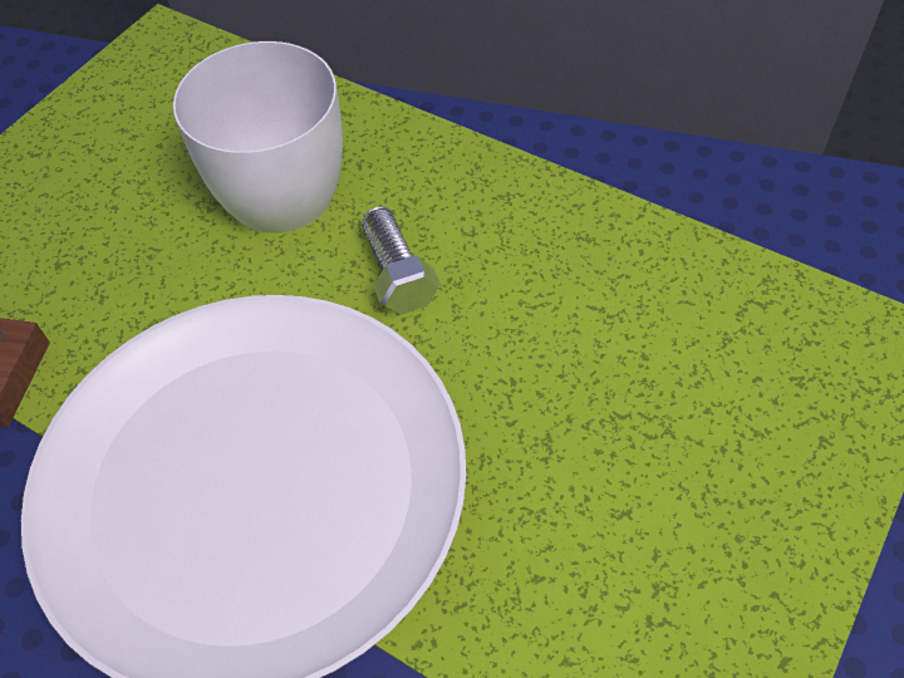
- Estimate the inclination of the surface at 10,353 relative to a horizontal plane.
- 1 deg.
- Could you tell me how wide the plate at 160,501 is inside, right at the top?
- 212 millimeters.
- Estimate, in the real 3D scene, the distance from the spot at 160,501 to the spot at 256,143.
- 244 millimeters.
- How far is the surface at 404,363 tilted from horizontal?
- 34 deg.
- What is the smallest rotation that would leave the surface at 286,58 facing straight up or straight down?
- 89 deg.
